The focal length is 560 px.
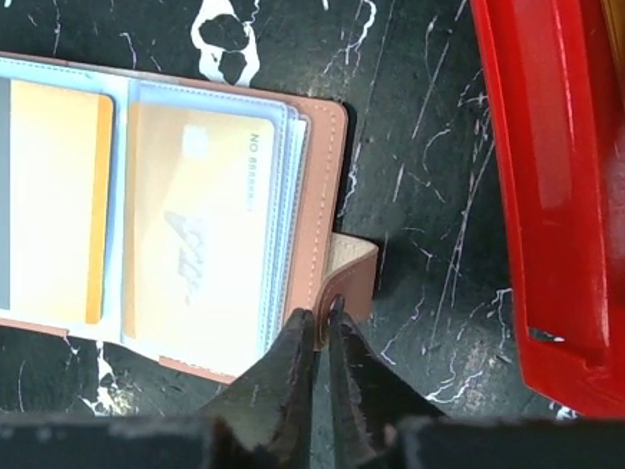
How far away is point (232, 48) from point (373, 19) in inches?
1.84

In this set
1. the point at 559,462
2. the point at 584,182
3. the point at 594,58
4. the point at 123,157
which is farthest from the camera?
the point at 123,157

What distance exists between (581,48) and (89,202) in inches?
6.25

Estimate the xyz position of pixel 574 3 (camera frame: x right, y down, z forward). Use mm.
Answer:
(52, -46, 111)

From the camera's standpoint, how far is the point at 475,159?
6.52 inches

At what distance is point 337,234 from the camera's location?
0.18m

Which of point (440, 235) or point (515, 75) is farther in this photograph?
point (440, 235)

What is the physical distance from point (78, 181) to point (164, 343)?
65 millimetres

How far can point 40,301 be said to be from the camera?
0.21 m

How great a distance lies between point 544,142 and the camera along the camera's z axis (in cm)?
12.3

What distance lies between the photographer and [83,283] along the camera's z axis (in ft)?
0.68

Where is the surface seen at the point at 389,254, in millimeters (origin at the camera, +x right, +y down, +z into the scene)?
(25, 7, 181)

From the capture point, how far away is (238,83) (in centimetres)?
18.6

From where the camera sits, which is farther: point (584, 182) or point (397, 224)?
point (397, 224)

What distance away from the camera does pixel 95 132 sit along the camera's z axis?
190 millimetres

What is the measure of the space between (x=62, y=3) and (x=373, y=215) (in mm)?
133

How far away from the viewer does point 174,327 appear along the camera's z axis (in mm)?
203

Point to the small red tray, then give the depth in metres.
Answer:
[554,192], 0.124 metres
